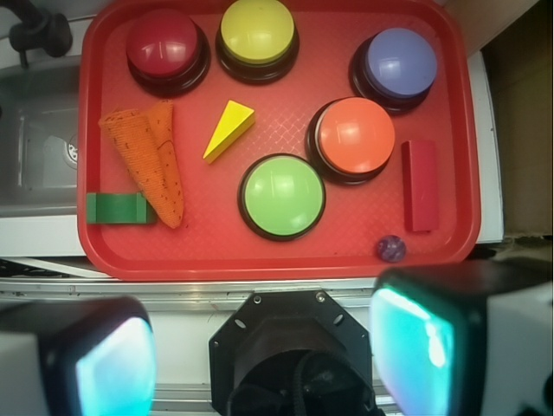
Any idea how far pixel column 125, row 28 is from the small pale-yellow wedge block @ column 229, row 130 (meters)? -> 0.178
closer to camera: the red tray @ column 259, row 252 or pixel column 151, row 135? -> pixel column 151, row 135
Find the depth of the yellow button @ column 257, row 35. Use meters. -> 0.264
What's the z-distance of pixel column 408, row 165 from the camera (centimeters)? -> 28.8
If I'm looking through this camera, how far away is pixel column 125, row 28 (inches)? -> 11.7
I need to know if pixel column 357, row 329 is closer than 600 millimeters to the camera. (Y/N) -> Y
